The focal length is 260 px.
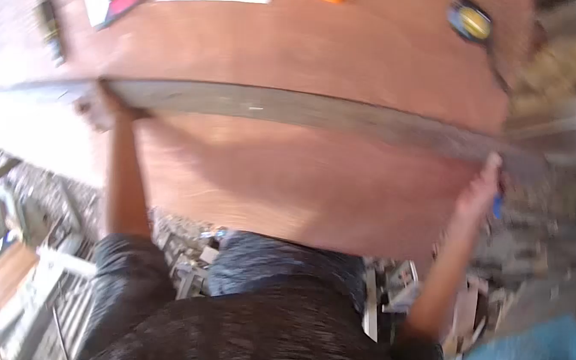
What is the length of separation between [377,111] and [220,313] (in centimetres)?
34.1

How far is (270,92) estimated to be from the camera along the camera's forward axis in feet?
1.278

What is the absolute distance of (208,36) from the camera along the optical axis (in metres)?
0.351

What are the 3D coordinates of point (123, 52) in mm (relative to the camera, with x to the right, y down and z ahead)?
(-295, -231, 369)

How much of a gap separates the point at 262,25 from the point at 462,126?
348 mm

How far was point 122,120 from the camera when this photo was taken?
15.93 inches

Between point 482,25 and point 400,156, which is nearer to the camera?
point 482,25

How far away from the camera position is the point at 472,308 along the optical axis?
1.423 m

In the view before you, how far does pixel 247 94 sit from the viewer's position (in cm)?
39.5

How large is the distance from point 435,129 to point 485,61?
14.7 cm

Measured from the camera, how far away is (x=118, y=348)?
0.156 metres

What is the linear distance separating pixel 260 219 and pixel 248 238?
0.204ft

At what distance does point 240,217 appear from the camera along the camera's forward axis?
56.3 cm

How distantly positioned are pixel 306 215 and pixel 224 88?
0.289 m

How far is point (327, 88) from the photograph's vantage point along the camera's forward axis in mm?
369

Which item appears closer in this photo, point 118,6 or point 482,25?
point 482,25

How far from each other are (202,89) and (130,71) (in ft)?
0.502

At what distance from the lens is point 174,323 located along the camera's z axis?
20.7 cm

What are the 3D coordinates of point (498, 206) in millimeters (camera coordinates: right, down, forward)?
(360, 49, 340)

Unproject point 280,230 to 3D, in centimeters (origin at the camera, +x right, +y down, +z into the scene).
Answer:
(-1.5, 10.9, 55.8)
